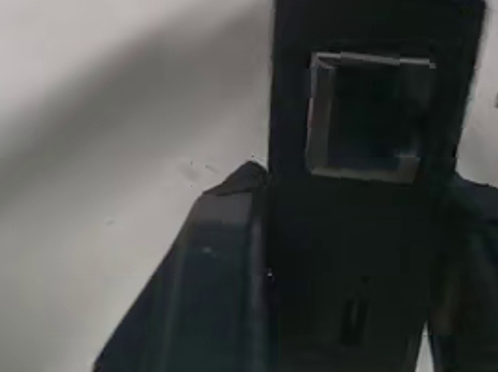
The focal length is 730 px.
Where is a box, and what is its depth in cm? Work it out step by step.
Location: (365, 148)
Opposite edges: (272, 122), (460, 130)
Apparent size = √((460 - 272)² + (130 - 122)²) = 188 px
Real size ≈ 2.0 cm
Depth = focal length · real size / apparent size = 730 · 2.0 / 188 = 7.8 cm
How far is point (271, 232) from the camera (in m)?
0.086
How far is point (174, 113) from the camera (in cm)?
25.4
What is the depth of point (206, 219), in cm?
8.0
